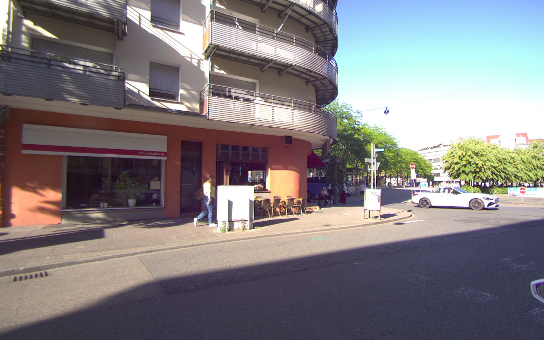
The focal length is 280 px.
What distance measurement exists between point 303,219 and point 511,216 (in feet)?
30.0

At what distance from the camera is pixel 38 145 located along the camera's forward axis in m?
9.19

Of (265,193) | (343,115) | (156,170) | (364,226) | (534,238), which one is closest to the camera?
(534,238)

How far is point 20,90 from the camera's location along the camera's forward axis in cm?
801

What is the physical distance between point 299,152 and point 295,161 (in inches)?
23.6

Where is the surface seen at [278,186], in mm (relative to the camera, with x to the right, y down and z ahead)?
(220, 699, 13938)

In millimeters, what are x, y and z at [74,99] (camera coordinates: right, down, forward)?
(-6207, -2171, 8698)

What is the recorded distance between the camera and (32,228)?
8.58m

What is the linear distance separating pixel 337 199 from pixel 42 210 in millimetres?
18135

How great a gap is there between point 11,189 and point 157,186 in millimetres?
4529

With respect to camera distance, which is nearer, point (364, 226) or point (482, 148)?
point (364, 226)

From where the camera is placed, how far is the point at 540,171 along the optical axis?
4540cm

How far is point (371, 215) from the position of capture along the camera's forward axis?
12.6m

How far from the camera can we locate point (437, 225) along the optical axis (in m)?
10.2

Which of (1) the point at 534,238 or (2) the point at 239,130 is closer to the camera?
(1) the point at 534,238

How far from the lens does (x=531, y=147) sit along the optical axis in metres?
47.6

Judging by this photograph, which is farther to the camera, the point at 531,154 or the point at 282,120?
the point at 531,154

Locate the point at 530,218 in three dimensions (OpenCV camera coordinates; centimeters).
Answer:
(1045, 183, 1138)

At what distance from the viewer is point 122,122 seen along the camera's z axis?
10557mm

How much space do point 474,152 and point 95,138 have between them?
4018cm

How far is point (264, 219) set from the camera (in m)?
10.9

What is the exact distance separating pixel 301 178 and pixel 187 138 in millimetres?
6377

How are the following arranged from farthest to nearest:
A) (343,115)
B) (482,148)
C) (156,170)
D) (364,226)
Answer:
(343,115), (482,148), (156,170), (364,226)
